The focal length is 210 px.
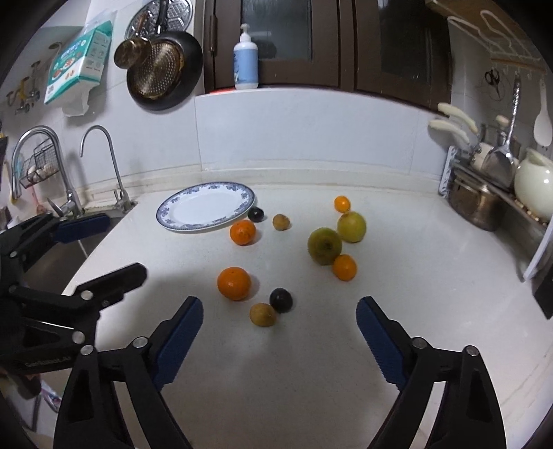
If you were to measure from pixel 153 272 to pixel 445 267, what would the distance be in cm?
47.8

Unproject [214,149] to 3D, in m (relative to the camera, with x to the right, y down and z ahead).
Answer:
(-0.171, -0.228, 0.502)

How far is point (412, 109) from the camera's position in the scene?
16.32 inches

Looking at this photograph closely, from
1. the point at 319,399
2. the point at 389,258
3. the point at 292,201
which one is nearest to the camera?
the point at 319,399

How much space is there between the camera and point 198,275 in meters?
0.281

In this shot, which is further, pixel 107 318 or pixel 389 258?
pixel 389 258

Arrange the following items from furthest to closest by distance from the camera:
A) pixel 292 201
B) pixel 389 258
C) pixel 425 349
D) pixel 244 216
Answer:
pixel 292 201 → pixel 244 216 → pixel 389 258 → pixel 425 349

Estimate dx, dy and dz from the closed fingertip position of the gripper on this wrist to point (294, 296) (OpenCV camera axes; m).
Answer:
(0.017, 0.037, 0.126)

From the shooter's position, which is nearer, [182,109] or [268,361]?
[268,361]

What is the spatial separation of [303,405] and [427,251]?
0.324 meters

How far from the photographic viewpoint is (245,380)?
16.7 centimetres

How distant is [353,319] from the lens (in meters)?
0.224

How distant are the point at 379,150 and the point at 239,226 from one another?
1.414 ft

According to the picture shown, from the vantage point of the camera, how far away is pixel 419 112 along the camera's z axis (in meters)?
0.415

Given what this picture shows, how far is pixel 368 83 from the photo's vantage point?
0.438m

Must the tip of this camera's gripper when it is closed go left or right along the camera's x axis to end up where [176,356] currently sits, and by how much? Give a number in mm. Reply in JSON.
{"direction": "left", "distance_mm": 45}

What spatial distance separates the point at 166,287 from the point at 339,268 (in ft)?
0.775

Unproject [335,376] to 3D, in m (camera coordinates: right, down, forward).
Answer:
(0.054, 0.135, 0.168)

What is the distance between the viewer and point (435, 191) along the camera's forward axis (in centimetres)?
53.8

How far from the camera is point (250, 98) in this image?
0.427 metres

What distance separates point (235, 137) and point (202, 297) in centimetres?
40.3

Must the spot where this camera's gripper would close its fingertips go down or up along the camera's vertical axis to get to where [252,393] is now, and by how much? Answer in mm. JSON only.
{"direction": "down", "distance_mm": 108}

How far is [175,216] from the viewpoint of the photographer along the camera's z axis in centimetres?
41.4

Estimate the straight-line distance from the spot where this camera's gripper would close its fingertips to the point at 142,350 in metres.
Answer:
0.087

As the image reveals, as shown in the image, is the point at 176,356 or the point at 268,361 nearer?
the point at 176,356

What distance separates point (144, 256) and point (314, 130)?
18.27 inches

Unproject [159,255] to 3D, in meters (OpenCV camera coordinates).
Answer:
(-0.201, 0.031, 0.314)
